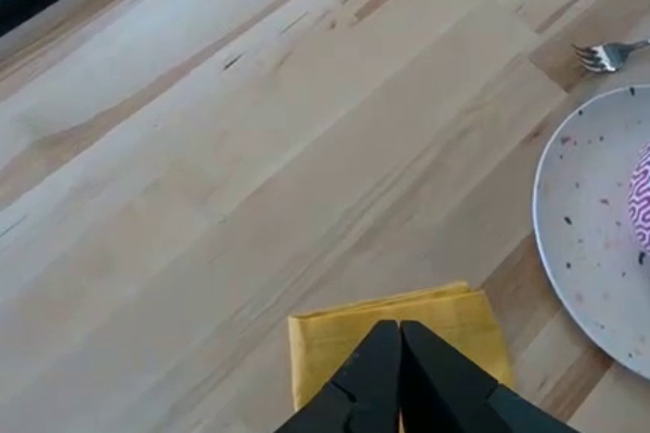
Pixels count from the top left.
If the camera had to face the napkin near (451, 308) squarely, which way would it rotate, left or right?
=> right
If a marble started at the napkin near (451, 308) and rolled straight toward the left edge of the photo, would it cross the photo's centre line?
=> yes
